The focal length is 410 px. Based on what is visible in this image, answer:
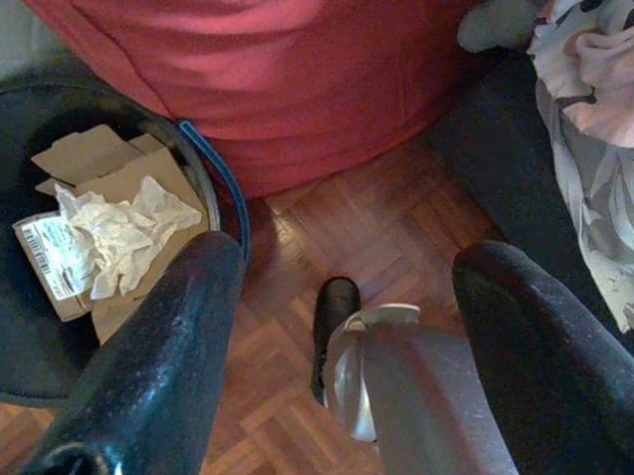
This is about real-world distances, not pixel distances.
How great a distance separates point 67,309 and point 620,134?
1.806 feet

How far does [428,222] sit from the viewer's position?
2.115 feet

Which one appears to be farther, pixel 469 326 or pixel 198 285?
pixel 469 326

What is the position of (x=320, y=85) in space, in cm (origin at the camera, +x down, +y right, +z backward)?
(-13.4, 0.2, -35.7)

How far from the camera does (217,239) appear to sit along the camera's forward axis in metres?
0.093

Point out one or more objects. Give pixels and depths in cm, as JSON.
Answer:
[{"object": "wood parquet floor", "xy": [348, 226], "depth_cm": 63.8}, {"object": "black bin", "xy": [35, 337], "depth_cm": 44.0}]

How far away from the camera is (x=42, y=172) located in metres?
0.449

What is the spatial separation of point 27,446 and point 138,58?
0.650m

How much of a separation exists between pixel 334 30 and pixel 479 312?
275 millimetres

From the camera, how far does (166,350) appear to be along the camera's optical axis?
0.199 feet

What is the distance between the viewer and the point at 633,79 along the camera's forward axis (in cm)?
25.8

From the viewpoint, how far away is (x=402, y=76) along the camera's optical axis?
431 mm

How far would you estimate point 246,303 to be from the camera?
629mm

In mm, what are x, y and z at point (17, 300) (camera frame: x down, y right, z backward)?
(71, -334, -449)

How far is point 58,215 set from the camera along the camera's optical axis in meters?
0.468

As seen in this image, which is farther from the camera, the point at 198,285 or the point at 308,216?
the point at 308,216

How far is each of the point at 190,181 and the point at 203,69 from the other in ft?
0.698

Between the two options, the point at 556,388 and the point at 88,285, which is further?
the point at 88,285
